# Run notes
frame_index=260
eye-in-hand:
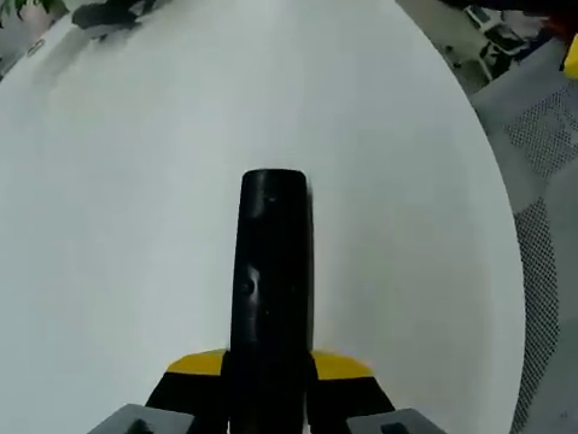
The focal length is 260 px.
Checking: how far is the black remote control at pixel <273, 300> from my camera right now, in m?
0.116 m
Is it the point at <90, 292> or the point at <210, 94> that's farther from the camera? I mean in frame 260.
the point at <210, 94>
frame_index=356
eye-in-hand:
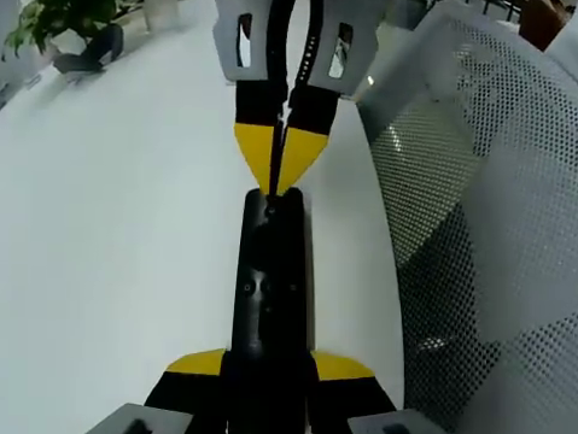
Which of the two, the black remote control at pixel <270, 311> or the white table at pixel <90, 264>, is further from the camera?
the white table
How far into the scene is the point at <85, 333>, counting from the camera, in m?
0.119 m
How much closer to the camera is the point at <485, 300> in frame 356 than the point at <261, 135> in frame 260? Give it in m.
0.054 m
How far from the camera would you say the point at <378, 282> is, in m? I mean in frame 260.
0.143 m
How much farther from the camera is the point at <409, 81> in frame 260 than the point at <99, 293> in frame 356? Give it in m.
0.077 m
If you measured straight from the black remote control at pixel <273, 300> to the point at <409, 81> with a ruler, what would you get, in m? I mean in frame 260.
0.242 m
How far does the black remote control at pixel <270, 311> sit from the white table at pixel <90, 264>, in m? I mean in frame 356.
0.142 m
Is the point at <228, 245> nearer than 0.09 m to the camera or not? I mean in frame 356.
no
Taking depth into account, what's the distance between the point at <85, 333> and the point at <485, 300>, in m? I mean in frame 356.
0.270 m
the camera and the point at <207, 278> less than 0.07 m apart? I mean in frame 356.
no
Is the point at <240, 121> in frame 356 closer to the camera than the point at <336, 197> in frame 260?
yes
